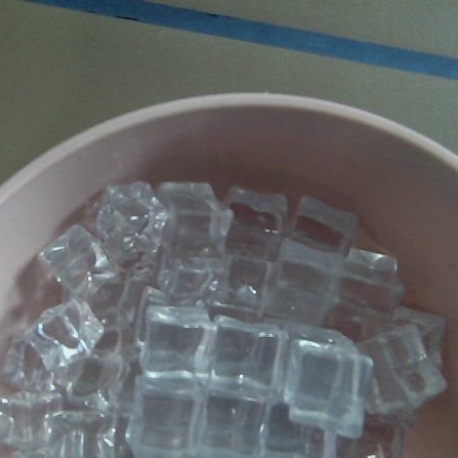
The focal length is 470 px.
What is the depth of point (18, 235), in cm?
14.7
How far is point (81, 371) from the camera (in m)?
0.172
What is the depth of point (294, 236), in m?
0.175
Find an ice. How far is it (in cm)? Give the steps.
Location: (257, 225)
Edges: (246, 257), (259, 192)
Size in the image = sqrt((259 - 246)^2 + (257 - 192)^2) = 66 px
Physical size: about 2.5 cm
Depth = focal length * physical size / size in the image = 470 * 2.5 / 66 = 17.8 cm
